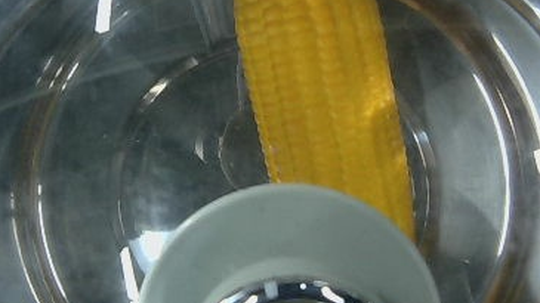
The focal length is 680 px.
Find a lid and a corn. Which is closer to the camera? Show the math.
Lid: pixel (61, 104), depth ≈ 26.4 cm
Corn: pixel (311, 34), depth ≈ 21.9 cm
Depths: 21.9 < 26.4
Closer to the camera: corn
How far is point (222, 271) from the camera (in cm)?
15.6
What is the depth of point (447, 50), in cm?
26.6
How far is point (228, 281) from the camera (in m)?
0.153
